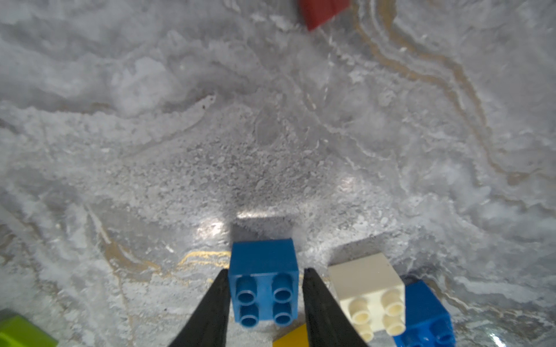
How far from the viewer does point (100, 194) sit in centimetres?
8.9

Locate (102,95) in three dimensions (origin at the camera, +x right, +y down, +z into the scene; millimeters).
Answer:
(-63, -26, 74)

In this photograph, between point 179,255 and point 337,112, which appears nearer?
point 337,112

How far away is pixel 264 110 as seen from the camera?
3.10 inches

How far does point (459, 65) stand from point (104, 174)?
152 mm

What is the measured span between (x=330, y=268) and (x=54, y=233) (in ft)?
0.470

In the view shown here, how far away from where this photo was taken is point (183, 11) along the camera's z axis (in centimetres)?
6.5

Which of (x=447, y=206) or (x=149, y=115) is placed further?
(x=447, y=206)

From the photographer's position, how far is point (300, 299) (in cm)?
12.4

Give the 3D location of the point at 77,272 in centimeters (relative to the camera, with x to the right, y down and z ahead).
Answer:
(-10.5, 5.3, 10.6)

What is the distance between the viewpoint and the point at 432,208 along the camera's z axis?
10.0 cm

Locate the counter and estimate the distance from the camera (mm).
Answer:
[210,135], 81 mm

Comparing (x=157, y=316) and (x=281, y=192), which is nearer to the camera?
(x=281, y=192)

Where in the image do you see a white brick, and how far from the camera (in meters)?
[365,279], 0.099 meters

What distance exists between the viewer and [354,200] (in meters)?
0.096

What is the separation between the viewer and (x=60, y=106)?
0.074m

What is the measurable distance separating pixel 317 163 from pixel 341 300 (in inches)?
2.52

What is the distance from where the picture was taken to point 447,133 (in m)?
0.086

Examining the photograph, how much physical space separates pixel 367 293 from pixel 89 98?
143 millimetres
